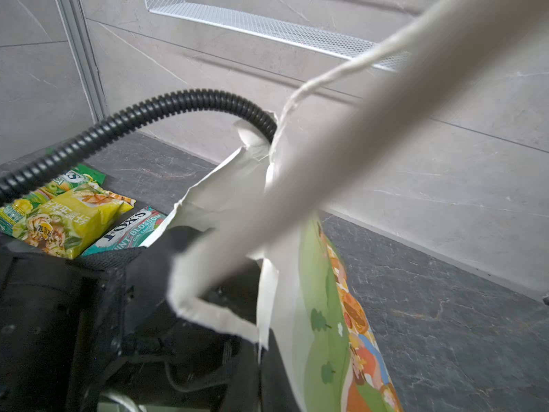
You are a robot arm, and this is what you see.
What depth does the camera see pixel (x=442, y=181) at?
453 mm

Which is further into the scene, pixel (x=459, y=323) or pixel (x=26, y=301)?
pixel (x=459, y=323)

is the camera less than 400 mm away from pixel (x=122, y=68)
no

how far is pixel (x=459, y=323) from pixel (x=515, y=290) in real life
202 mm

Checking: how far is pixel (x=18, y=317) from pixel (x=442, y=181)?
565 mm

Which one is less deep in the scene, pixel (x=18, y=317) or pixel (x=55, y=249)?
pixel (x=18, y=317)

